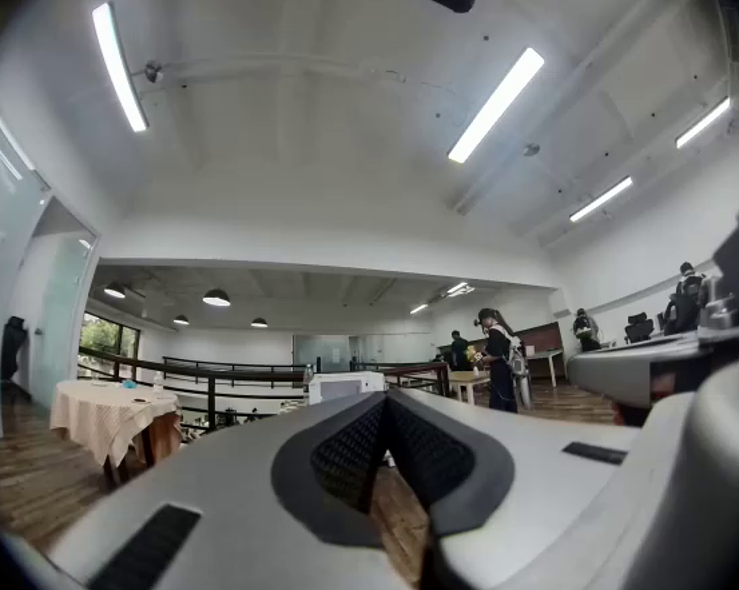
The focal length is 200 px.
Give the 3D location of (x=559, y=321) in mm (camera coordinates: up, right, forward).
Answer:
(-602, 4258, 3490)

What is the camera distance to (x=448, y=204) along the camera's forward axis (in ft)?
9.37

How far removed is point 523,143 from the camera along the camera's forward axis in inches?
66.32

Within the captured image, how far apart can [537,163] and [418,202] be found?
1773 millimetres

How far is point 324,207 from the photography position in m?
2.33

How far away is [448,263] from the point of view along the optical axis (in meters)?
2.68

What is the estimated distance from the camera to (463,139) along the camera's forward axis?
49.68 inches

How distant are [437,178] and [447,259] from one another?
116.2 cm

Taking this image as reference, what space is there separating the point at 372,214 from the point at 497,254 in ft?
7.21

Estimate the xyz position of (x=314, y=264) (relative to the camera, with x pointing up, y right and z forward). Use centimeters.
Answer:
(33.4, -60.9, 220.0)

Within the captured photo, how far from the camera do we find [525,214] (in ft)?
9.48

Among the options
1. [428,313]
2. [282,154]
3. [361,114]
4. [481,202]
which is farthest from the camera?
[428,313]

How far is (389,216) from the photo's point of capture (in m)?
2.55

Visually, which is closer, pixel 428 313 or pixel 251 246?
pixel 251 246

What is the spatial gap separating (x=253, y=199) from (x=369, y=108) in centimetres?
165.9

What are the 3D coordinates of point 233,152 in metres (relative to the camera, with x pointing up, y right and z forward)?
(1.798, -1.749, 1.992)

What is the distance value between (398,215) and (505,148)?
1.62 meters

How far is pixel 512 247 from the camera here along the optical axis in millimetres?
3141

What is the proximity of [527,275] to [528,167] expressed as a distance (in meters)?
1.94

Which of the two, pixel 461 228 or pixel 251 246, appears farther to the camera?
pixel 461 228

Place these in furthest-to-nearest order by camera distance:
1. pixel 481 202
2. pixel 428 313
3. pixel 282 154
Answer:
pixel 428 313
pixel 481 202
pixel 282 154

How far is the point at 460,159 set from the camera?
1490mm
